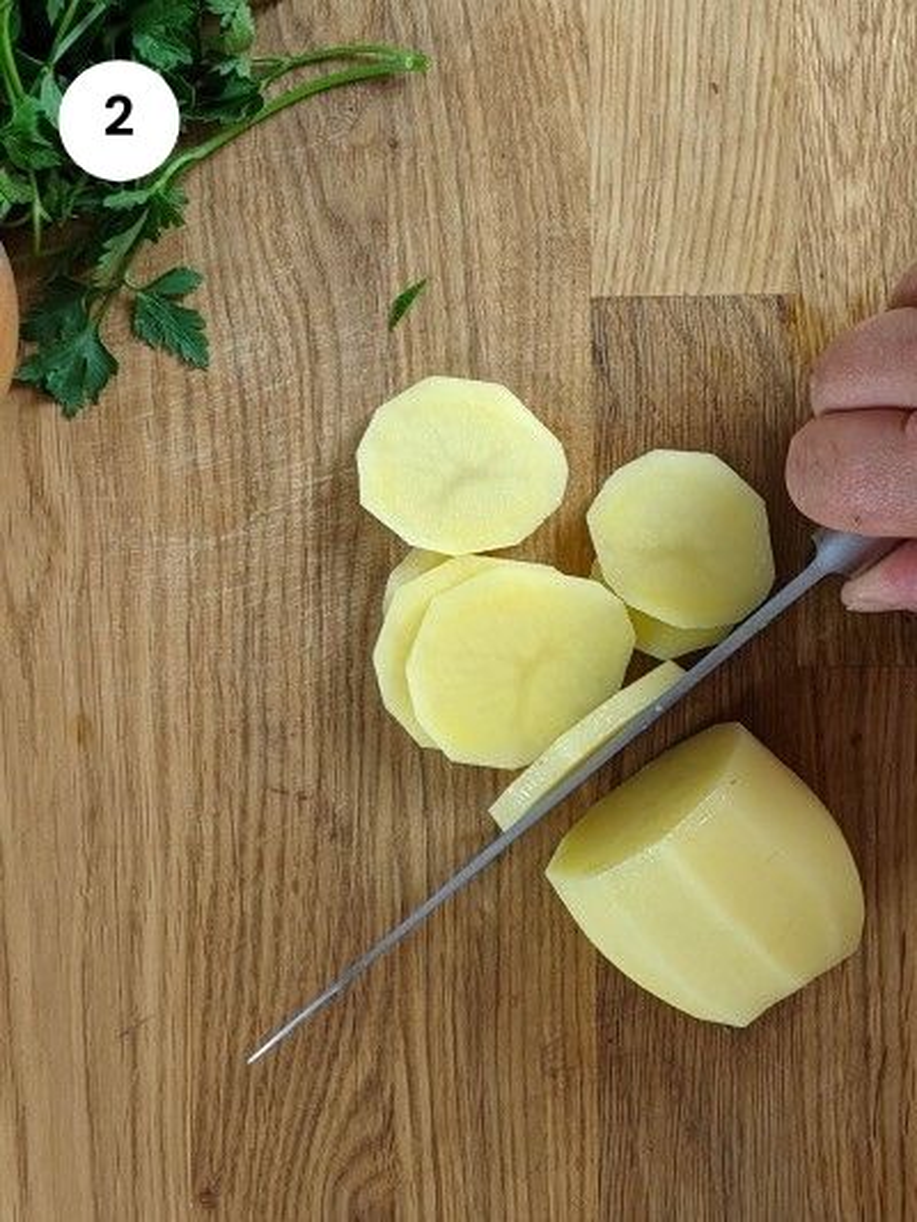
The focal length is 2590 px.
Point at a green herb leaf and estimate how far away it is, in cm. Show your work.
Location: (72, 367)
Edges: (21, 381), (108, 351)
Size in pixels = √((108 − 21)² + (381 − 351)²) = 92 px
Real size ≈ 2.3 cm
Distance = focal length × real size / size in pixels = 2590 × 2.3 / 92 = 64.7 cm
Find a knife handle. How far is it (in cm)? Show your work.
Location: (849, 551)
Edges: (817, 551), (899, 542)
Size in pixels = √((899 − 817)² + (551 − 542)²) = 82 px
Real size ≈ 2.0 cm
Distance = focal length × real size / size in pixels = 2590 × 2.0 / 82 = 63.2 cm
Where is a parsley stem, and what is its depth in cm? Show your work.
Location: (285, 104)
Edges: (157, 182), (416, 51)
Size in pixels = √((416 − 157)² + (182 − 51)²) = 290 px
Real size ≈ 7.3 cm
Distance = focal length × real size / size in pixels = 2590 × 7.3 / 290 = 65.2 cm
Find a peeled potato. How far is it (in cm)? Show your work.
Location: (714, 879)
Edges: (576, 824), (858, 936)
Size in pixels = √((858 − 576)² + (936 − 824)²) = 303 px
Real size ≈ 7.5 cm
Distance = focal length × real size / size in pixels = 2590 × 7.5 / 303 = 64.1 cm
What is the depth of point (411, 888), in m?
0.67
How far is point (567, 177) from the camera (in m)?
0.67
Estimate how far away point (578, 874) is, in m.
0.65
